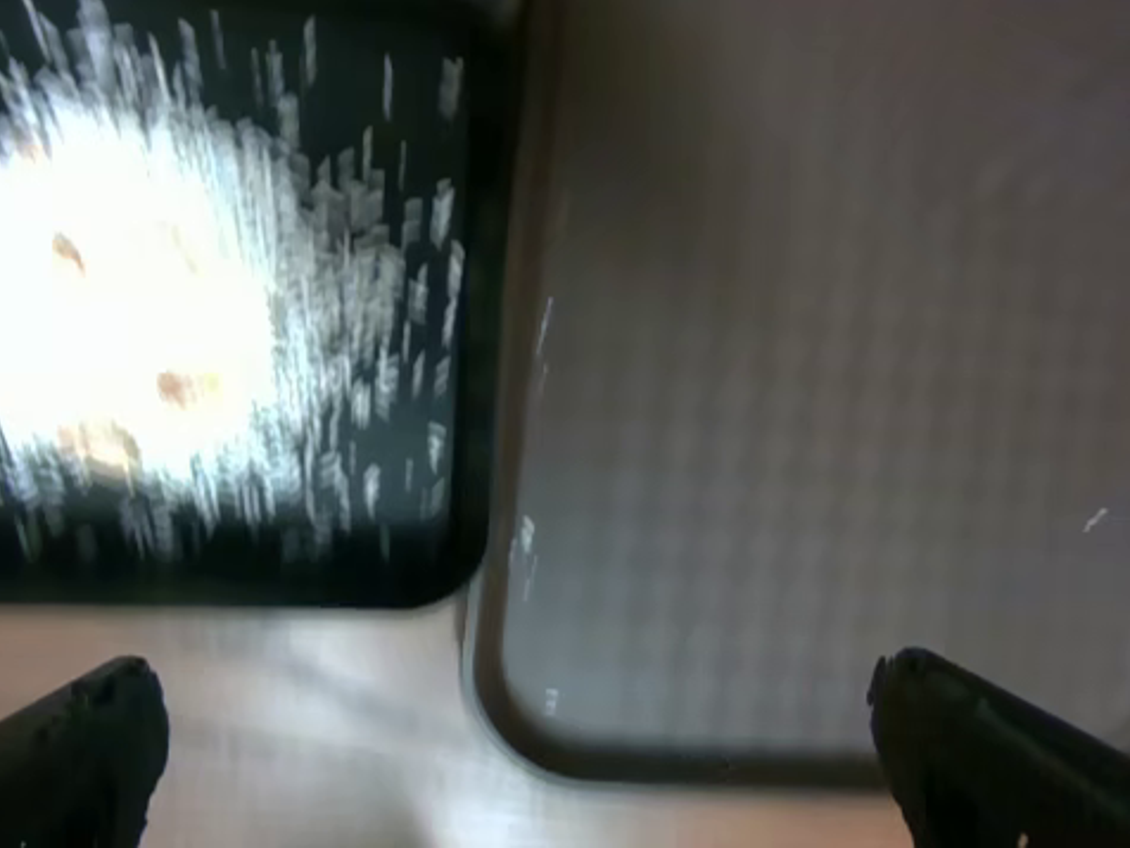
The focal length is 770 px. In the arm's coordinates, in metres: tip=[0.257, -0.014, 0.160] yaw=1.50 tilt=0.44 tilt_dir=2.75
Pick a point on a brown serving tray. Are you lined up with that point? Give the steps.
Brown serving tray: at (865, 350)
Where the gripper would land: (440, 502)
Error right in the picture ≈ 0.150 m
Error up in the picture ≈ 0.053 m
Picture right, in the arm's axes = (cos(yaw), sin(yaw)) = (cos(1.50), sin(1.50)) = (0.071, 0.997)
Picture up, in the arm's axes = (-sin(yaw), cos(yaw)) = (-0.997, 0.071)
Move = error right × picture right + error up × picture up = 0.150 × (0.071, 0.997) + 0.053 × (-0.997, 0.071) = (-0.042, 0.153) m
Target = tip + move = (0.257, -0.014) + (-0.042, 0.153) = (0.215, 0.139) m
Distance to move = √((-0.042)² + 0.153²) = 0.159 m
Lined up (within 0.02 m)? 0.159 ≥ 0.02, so no
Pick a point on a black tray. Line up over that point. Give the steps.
Black tray: at (392, 552)
Where the gripper would land: (440, 502)
Error right in the picture ≈ -0.016 m
Error up in the picture ≈ -0.016 m
Picture right, in the arm's axes = (cos(yaw), sin(yaw)) = (cos(1.50), sin(1.50)) = (0.071, 0.997)
Picture up, in the arm's axes = (-sin(yaw), cos(yaw)) = (-0.997, 0.071)
Move = error right × picture right + error up × picture up = -0.016 × (0.071, 0.997) + (-0.016) × (-0.997, 0.071) = (0.015, -0.017) m
Target = tip + move = (0.257, -0.014) + (0.015, -0.017) = (0.272, -0.031) m
Distance to move = √(0.015² + (-0.017)²) = 0.023 m
Lined up before the move (within 0.02 m)? 0.023 ≥ 0.02, so no
